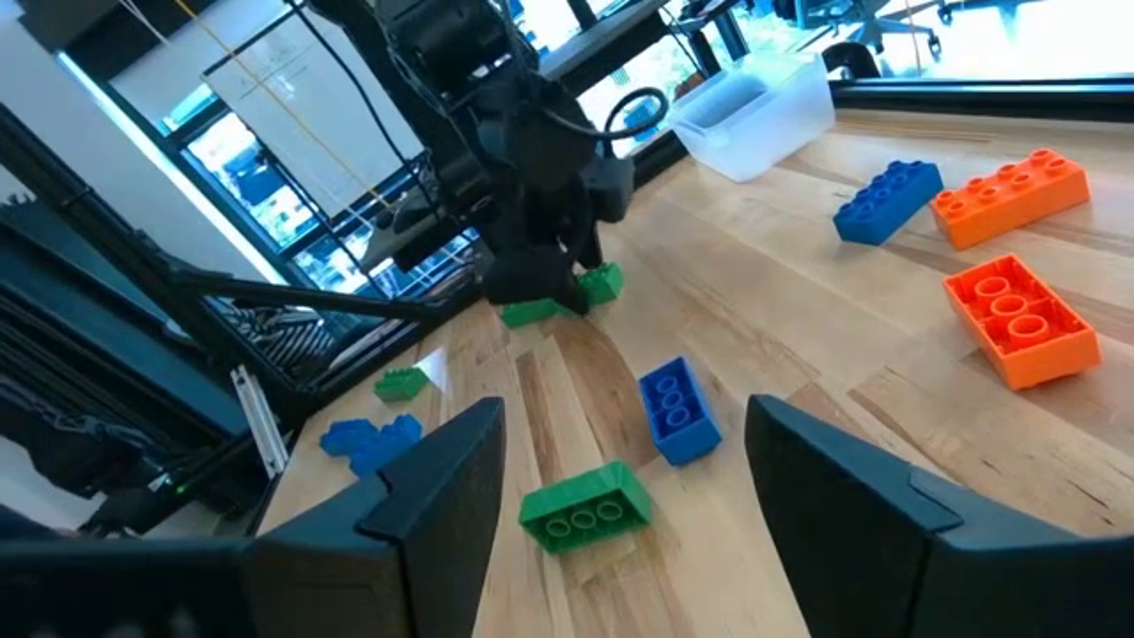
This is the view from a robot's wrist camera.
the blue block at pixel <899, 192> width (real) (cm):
3.3
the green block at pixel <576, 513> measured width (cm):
3.7
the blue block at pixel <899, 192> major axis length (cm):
7.2
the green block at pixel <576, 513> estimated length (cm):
6.6
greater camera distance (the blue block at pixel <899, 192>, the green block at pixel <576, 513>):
blue block
